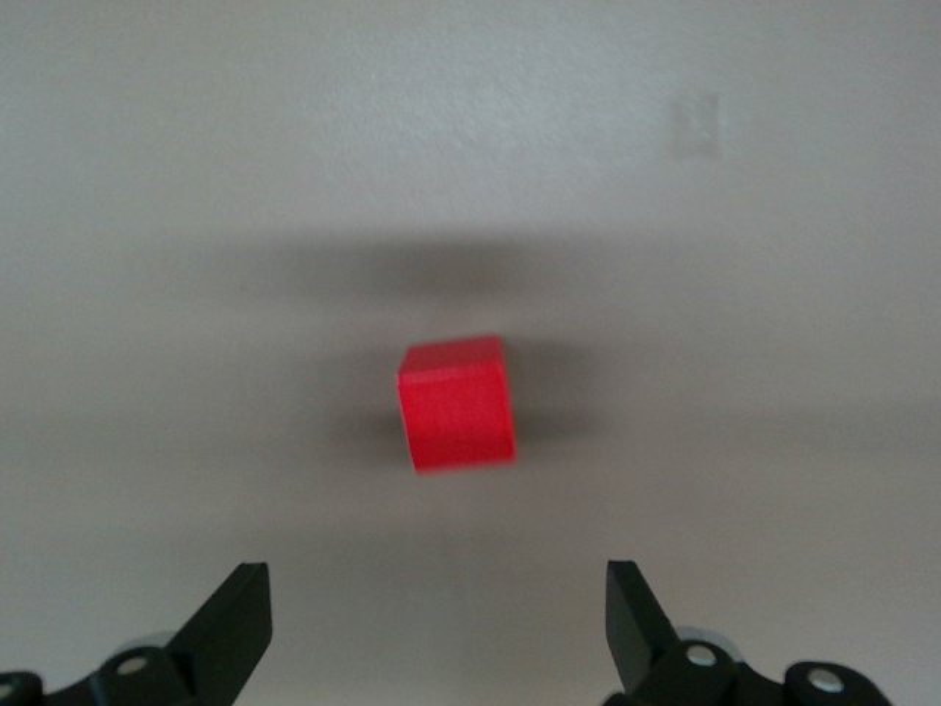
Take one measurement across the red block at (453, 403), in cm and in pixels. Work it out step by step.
Real span ≈ 4.7 cm
Edges: (402, 410), (508, 396)
Apparent span = √((508 − 402)² + (410 − 396)²) = 107 px
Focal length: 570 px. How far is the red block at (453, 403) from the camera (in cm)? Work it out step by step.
Depth = focal length × real span / apparent span = 570 × 4.7 / 107 = 25.0 cm
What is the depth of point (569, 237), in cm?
28.3
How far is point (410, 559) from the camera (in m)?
0.338
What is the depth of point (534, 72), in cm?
26.2
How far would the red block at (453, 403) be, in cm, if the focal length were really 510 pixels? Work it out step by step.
Depth = focal length × real span / apparent span = 510 × 4.7 / 107 = 22.4 cm
